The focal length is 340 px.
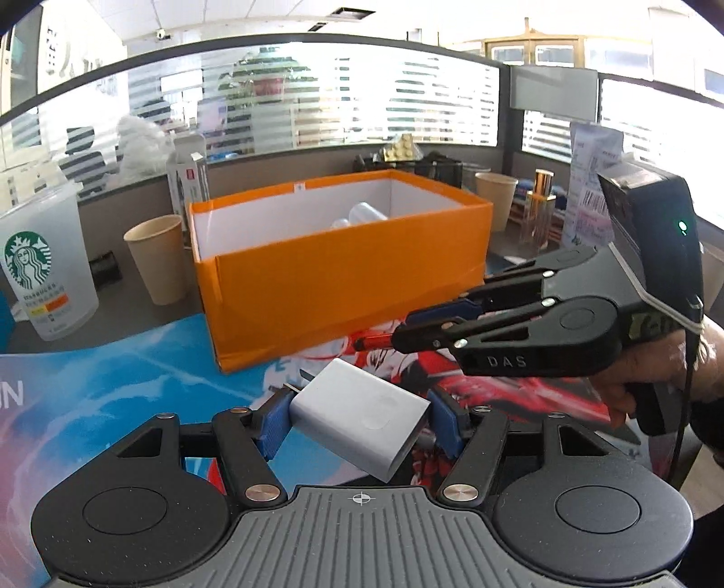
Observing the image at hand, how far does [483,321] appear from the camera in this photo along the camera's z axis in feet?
0.594

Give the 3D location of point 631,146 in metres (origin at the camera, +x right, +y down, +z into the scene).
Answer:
(0.507, -0.313, 0.426)

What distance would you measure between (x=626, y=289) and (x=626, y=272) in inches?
0.67

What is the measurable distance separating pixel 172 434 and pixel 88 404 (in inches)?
9.65

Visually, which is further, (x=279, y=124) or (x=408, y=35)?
(x=408, y=35)

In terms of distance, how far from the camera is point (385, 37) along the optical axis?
473mm

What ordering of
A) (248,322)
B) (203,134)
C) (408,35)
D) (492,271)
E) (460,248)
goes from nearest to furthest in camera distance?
(248,322), (460,248), (492,271), (203,134), (408,35)

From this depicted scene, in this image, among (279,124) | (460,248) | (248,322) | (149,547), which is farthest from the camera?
(279,124)

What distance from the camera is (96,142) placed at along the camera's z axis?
1.197 feet

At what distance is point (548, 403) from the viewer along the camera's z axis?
229 millimetres

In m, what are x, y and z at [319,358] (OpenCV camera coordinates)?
(-0.037, 0.040, 0.282)

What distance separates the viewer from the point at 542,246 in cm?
48.4

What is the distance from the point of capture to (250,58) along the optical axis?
411 millimetres

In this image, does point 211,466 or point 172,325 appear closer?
point 211,466

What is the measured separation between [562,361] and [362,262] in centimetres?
17.5

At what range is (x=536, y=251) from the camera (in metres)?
0.479

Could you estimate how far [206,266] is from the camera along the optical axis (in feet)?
0.698

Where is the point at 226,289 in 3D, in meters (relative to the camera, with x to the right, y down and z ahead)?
(-0.098, -0.016, 0.228)

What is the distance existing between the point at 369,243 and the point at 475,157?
1.872 feet

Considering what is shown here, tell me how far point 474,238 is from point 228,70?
46.4 cm

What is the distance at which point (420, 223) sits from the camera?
0.278 meters

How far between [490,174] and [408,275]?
14.57 inches
